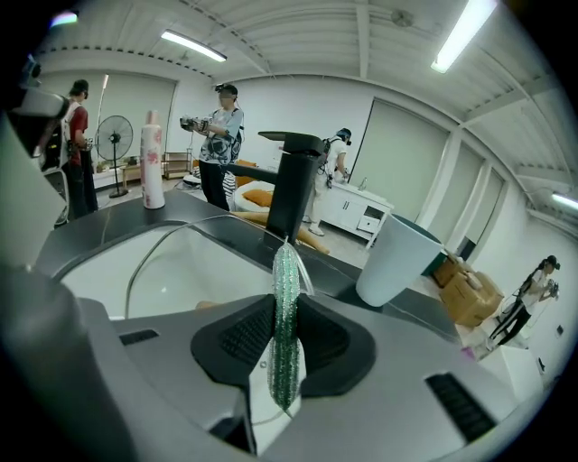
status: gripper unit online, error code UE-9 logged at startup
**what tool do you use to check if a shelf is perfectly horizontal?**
a spirit level

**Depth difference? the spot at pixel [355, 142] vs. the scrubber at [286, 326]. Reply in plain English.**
Roughly 1.89 metres farther from the camera.

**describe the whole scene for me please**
a gripper holds a glittery green item near a white sink with a black faucet, with a pink and white bottle and a pale cup on the dark counter. behind it is a bright white room with strip lights on the ceiling, a standing fan, a white cabinet and some cardboard boxes. a few people are standing around, some of them holding devices.

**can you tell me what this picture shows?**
a gripper is holding a green, sparkly object over a white sink set in a dark countertop, with several people standing in the room behind it.

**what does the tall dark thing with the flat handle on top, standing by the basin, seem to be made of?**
it looks like it's made of metal with a matte black finish.

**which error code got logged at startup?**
the error code logged was UE-9.

